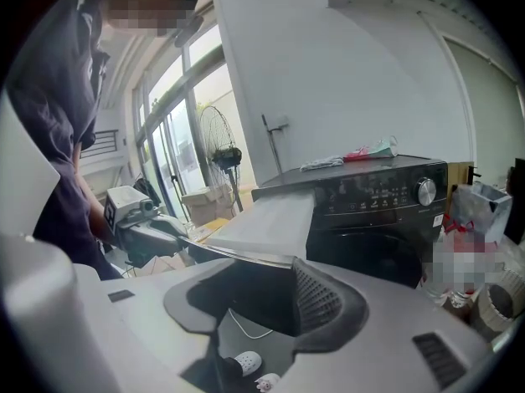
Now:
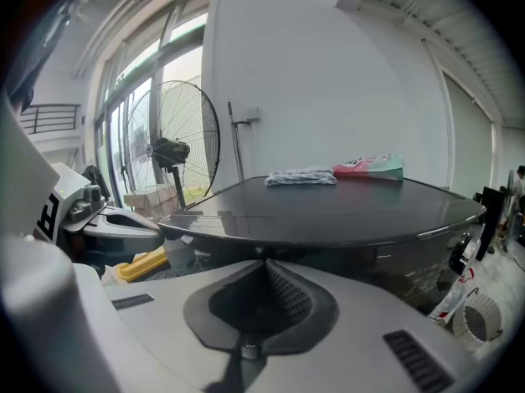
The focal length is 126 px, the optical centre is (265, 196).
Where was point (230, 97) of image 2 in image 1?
[262, 109]
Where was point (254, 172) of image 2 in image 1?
[289, 166]
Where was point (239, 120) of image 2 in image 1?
[272, 128]
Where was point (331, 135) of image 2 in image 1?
[348, 128]
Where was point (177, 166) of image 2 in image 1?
[230, 168]
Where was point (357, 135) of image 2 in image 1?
[370, 124]
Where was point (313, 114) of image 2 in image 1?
[330, 114]
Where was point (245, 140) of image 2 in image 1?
[280, 143]
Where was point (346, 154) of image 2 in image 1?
[363, 142]
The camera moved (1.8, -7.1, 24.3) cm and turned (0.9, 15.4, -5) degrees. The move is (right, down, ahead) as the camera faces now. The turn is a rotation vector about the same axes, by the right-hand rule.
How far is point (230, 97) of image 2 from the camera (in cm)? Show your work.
Same point in image 1: (262, 109)
Lens distortion: too large to triangulate
Depth by eye ≈ 74.4 cm
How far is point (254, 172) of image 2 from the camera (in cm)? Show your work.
Same point in image 1: (289, 166)
Lens distortion: small
Corrected for the turn = (289, 166) rotated by (-0.9, -15.4, 5) degrees = (257, 169)
Parallax in x = 257 - 254 = 3 px, too small to triangulate
Depth by eye ≈ 86.7 cm
